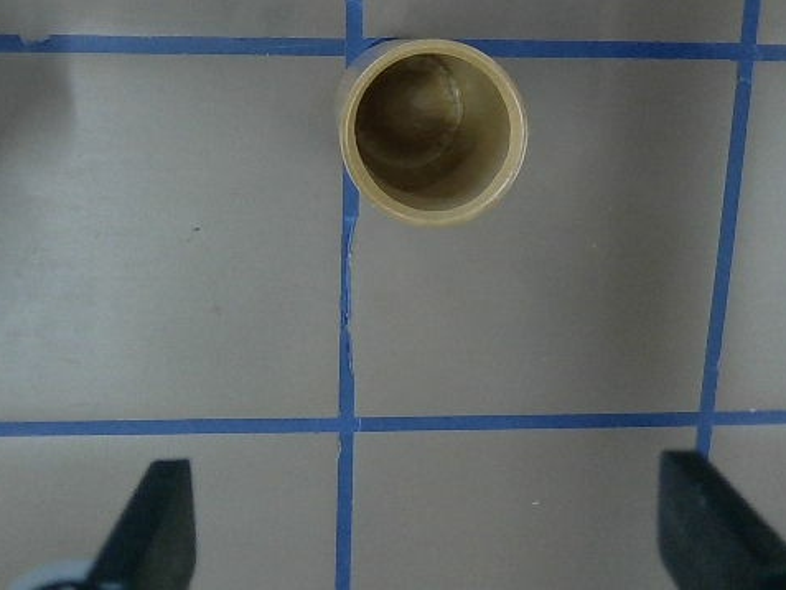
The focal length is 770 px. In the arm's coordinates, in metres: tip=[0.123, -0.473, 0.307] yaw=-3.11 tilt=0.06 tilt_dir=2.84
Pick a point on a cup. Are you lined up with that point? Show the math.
Cup: pixel (432, 116)
Spot straight below the gripper: (358, 223)
Error right in the image ≈ 0.044 m
Error up in the image ≈ 0.066 m
Image right, in the arm's axes = (cos(yaw), sin(yaw)) = (cos(-3.11), sin(-3.11)) = (-1.000, -0.032)
Image up, in the arm's axes = (-sin(yaw), cos(yaw)) = (0.032, -1.000)
Move = error right × image right + error up × image up = 0.044 × (-1.000, -0.032) + 0.066 × (0.032, -1.000) = (-0.042, -0.067) m
Goal = tip + move = (0.123, -0.473) + (-0.042, -0.067) = (0.081, -0.540) m
Length of the move = √((-0.042)² + (-0.067)²) = 0.079 m
Lined up (within 0.02 m)? 0.079 ≥ 0.02, so no
